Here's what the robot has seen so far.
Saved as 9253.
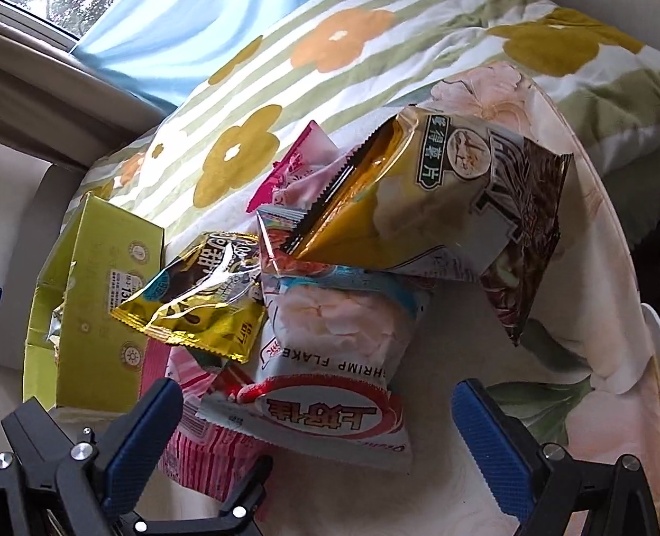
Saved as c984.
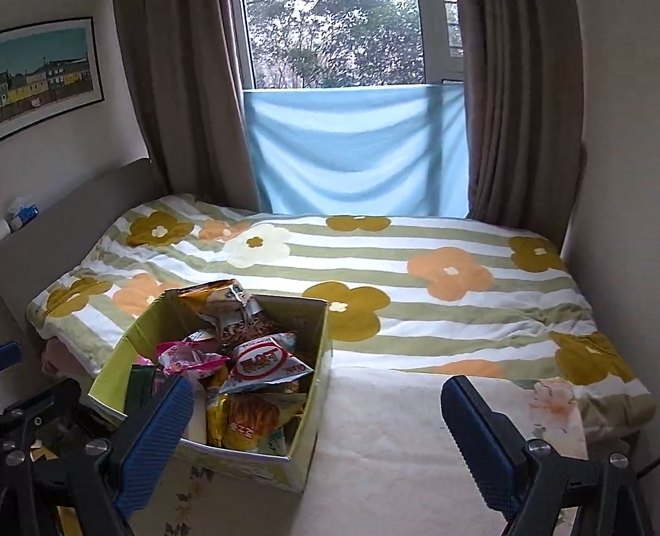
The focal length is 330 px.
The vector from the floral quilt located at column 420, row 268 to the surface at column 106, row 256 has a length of 119.8 cm.
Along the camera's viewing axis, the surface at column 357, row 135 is 144.4 cm out.
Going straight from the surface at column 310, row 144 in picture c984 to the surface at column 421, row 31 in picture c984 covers 78.0 cm.
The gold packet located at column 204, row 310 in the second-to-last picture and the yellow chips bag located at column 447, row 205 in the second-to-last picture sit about 12.8 cm from each other.
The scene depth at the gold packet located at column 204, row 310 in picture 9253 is 16.0 cm.
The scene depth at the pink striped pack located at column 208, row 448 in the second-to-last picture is 16.8 cm.
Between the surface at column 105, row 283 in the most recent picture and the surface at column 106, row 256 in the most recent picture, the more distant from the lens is the surface at column 106, row 256 in the most recent picture.
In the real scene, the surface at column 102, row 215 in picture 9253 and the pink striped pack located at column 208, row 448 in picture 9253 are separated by 27.9 cm, point to point.
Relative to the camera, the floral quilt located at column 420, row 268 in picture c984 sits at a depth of 103.4 cm.
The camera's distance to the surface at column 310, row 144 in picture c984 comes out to 150.4 cm.
